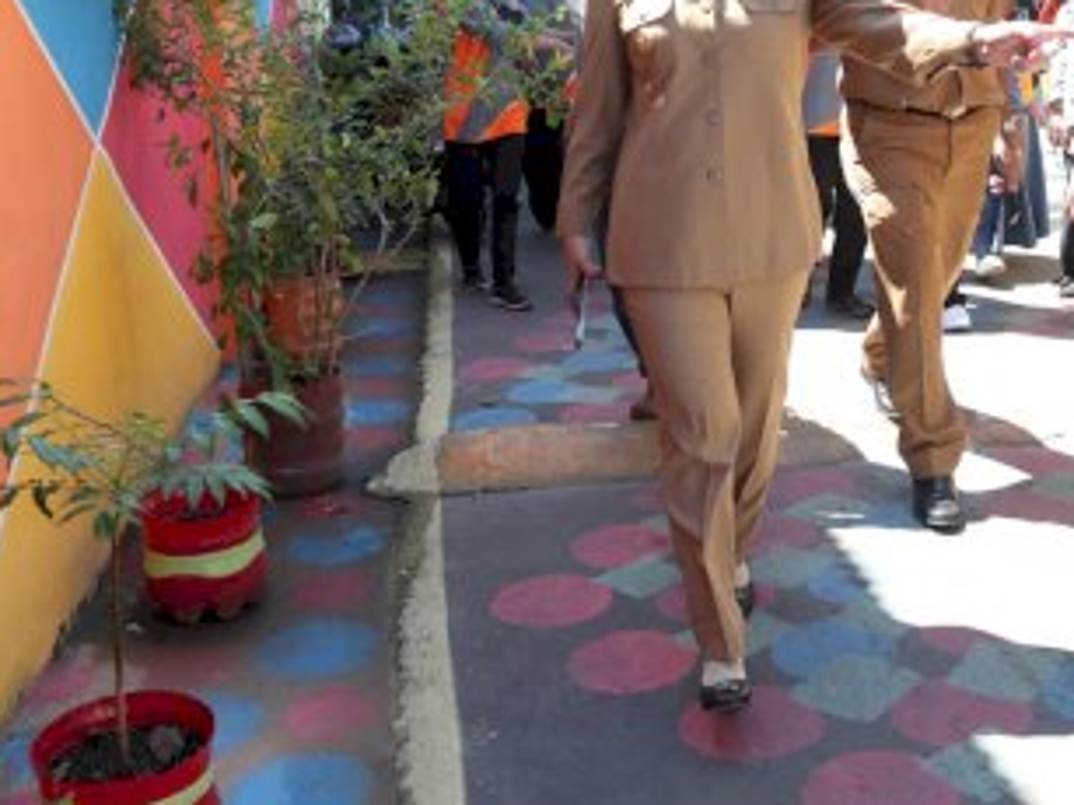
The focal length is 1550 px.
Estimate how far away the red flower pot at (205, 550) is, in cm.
376.8
